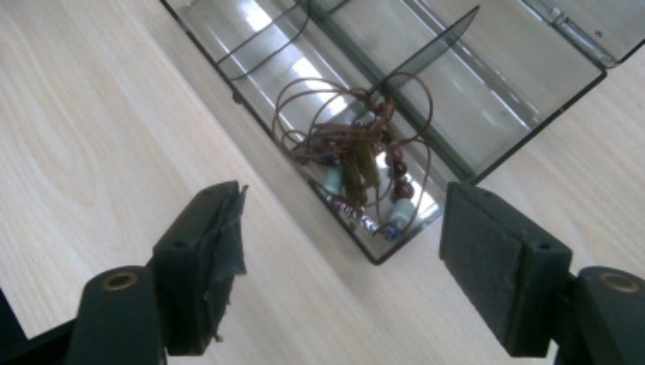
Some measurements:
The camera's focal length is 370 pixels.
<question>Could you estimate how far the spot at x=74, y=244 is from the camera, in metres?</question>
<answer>0.191</answer>
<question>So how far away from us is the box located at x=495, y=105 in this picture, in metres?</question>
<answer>0.199</answer>
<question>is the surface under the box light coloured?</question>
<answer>yes, it's light coloured</answer>
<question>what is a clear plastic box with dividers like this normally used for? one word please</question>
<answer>storage</answer>
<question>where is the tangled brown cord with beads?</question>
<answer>in the clear plastic box</answer>
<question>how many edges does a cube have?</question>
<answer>twelve edges</answer>
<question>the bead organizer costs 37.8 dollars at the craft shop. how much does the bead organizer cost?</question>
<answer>the bead organizer costs 37.8 dollars.</answer>
